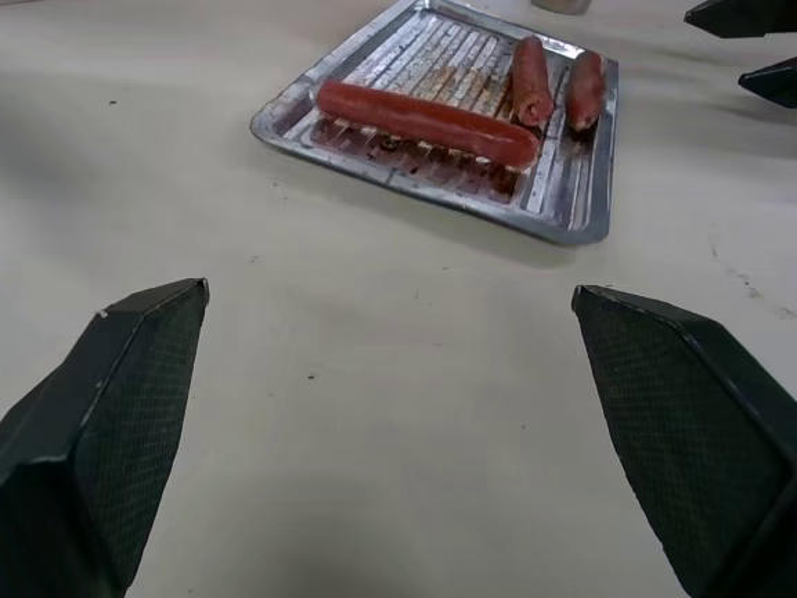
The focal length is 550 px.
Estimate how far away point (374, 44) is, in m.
0.303
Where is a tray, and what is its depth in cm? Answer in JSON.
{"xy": [432, 47], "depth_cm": 32.1}
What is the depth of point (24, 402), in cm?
6.1
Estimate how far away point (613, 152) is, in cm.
25.3
